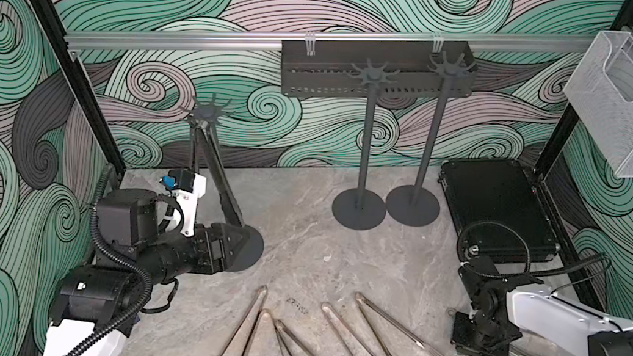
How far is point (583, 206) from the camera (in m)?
1.102
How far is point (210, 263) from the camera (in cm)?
60.1
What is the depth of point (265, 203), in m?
1.179
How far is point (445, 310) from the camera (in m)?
0.963
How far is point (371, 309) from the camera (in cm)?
96.5
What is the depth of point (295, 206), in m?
1.162
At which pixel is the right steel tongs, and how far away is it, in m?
(329, 323), 0.941 m
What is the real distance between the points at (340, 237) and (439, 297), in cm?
27.1
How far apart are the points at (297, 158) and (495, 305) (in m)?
0.718
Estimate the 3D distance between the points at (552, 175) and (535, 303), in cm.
79.0
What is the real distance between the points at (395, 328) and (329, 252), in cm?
23.7
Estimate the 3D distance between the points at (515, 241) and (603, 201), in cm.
35.6
